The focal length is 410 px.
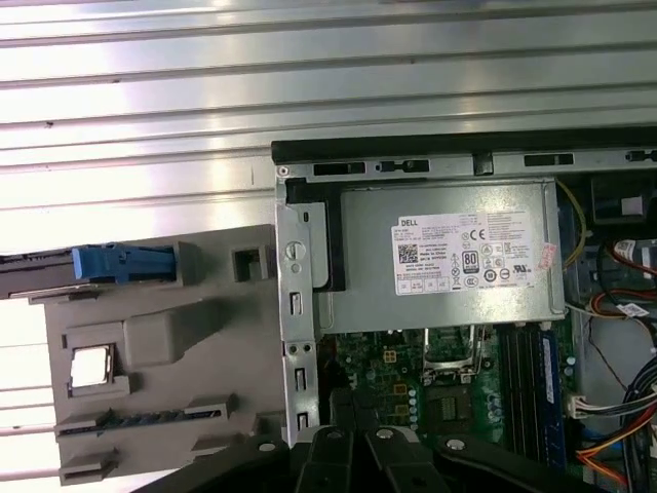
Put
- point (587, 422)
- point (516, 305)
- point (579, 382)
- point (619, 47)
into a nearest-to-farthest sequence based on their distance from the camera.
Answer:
point (516, 305), point (587, 422), point (579, 382), point (619, 47)

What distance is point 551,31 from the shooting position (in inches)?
15.61

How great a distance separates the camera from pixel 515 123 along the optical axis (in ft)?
1.28

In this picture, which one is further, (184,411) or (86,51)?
(86,51)

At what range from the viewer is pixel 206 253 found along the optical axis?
37.0cm

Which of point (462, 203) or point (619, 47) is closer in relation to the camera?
point (462, 203)

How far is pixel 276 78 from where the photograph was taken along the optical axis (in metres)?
0.39

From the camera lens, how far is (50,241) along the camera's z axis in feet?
1.23

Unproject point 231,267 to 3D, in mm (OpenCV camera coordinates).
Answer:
(-86, 15, 370)

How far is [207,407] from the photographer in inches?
13.51

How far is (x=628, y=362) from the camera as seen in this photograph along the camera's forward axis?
1.247 ft

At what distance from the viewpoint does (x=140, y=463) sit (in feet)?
1.18

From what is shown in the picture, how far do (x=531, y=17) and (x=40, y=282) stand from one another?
469 millimetres

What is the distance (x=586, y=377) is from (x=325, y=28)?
16.14 inches

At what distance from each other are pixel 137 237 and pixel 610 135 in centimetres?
36.8

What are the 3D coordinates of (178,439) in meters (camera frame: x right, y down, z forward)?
(-0.132, 0.168, 0.361)

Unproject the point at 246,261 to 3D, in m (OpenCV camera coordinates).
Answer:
(-0.068, 0.009, 0.348)

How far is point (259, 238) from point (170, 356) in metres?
0.16

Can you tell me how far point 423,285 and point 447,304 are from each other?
0.055ft

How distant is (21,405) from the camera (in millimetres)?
369

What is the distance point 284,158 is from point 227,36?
250 millimetres

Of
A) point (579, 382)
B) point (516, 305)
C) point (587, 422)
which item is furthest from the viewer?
point (579, 382)

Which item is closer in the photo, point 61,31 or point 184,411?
point 184,411
